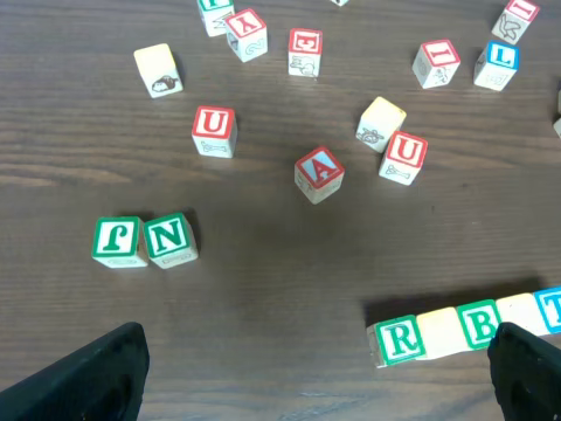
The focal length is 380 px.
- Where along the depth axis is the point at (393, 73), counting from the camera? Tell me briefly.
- About 373 mm from the camera.
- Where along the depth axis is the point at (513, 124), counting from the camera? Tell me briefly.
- About 350 mm from the camera.
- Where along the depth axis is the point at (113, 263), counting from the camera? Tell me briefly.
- About 292 mm from the camera.
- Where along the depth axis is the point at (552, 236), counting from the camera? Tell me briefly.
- About 307 mm from the camera.
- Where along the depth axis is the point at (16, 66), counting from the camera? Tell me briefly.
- About 378 mm from the camera.
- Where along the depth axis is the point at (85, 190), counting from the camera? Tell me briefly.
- About 328 mm from the camera.
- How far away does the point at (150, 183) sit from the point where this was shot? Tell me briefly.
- Around 330 mm.
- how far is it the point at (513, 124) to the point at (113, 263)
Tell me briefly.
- Around 376 mm.
